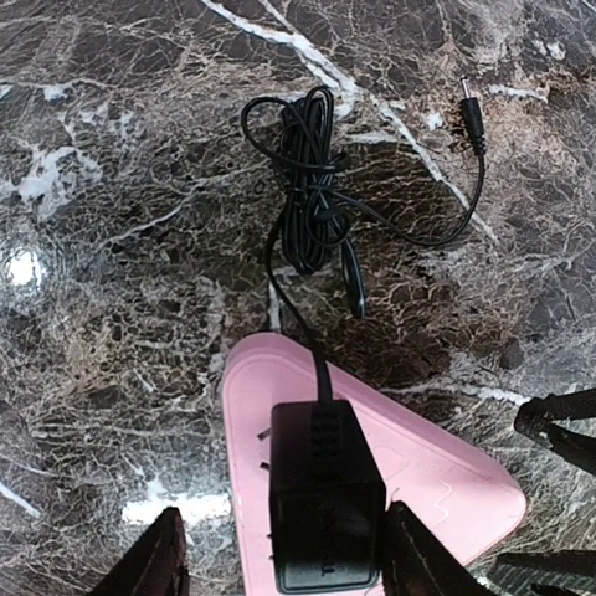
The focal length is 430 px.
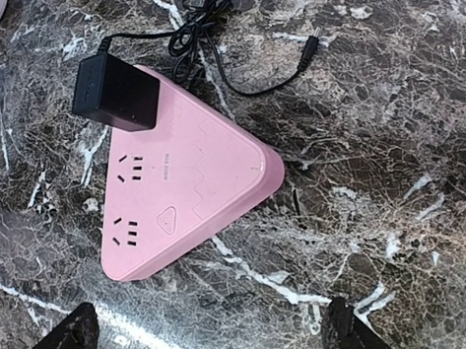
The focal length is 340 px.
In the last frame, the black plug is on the left.
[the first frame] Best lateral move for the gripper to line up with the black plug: right.
